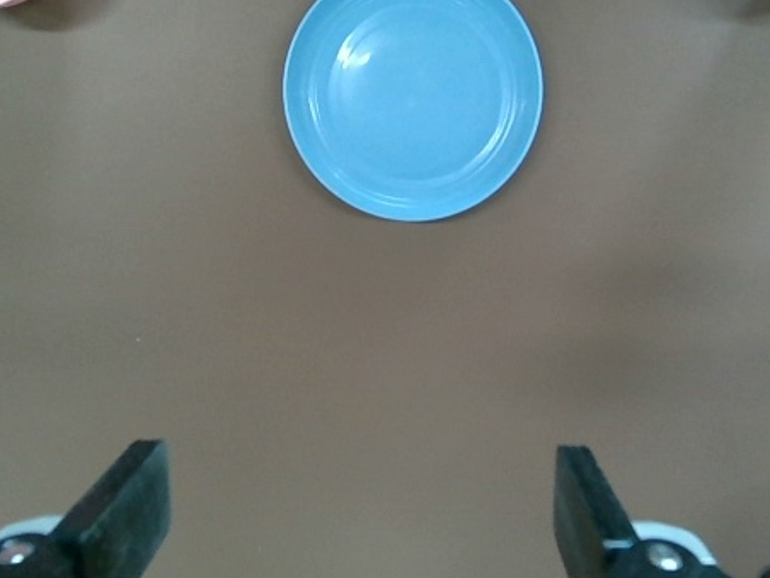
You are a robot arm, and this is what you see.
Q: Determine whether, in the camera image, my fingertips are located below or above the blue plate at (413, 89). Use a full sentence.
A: In the camera image, the fingertips are below the blue plate at (413, 89).
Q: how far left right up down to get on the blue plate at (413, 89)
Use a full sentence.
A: Pointing the fingers straight at the blue plate at (413, 89) calls for a shift of 0.6in to the right and 4.8in up.
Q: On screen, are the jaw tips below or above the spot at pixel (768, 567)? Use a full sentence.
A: In the shot, the jaw tips are above the spot at pixel (768, 567).
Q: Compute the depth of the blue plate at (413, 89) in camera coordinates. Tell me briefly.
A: The blue plate at (413, 89) sits 20.7in from the camera.
